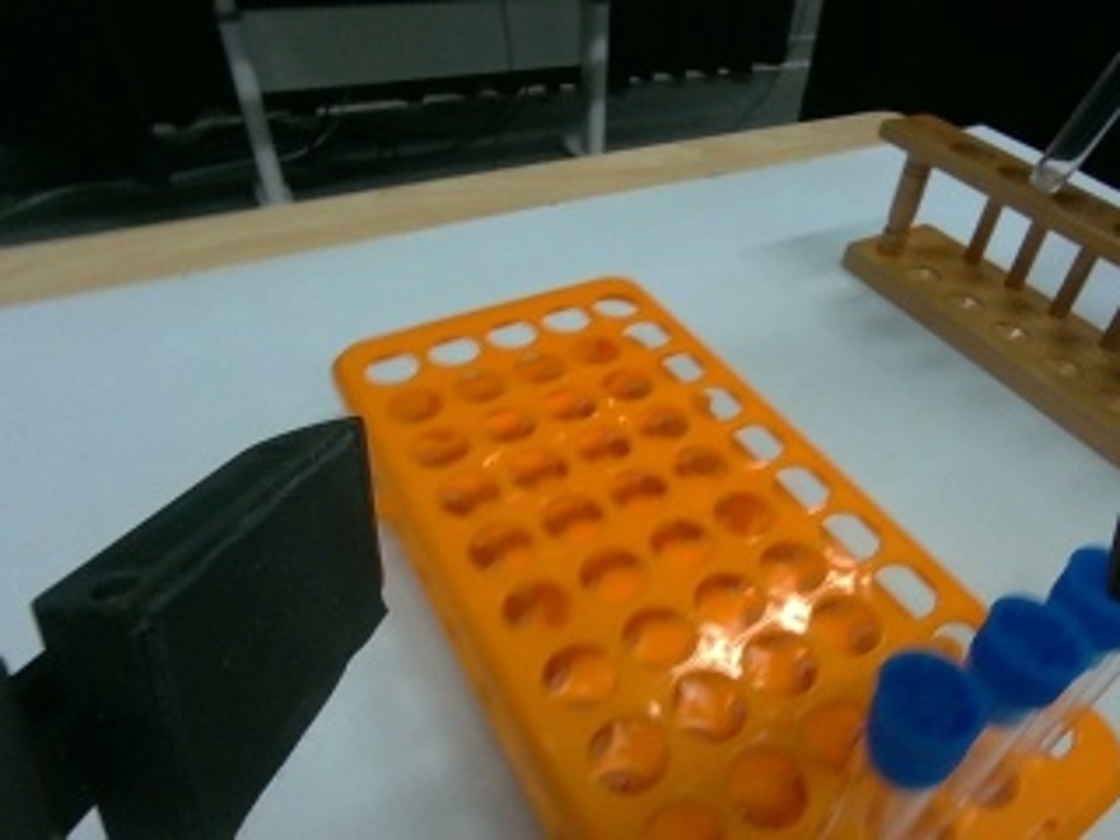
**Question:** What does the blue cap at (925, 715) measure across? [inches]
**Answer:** About 0.6 inches, judging by the image.

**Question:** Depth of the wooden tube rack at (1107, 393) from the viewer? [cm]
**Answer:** It's about 35.1 centimetres away.

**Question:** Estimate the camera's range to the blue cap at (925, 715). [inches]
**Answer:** Maybe 4.4 inches.

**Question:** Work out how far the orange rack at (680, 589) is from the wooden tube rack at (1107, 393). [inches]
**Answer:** Roughly 10.0 inches in a straight line.

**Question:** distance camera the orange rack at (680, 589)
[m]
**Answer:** The orange rack at (680, 589) sits about 0.205 metres away.

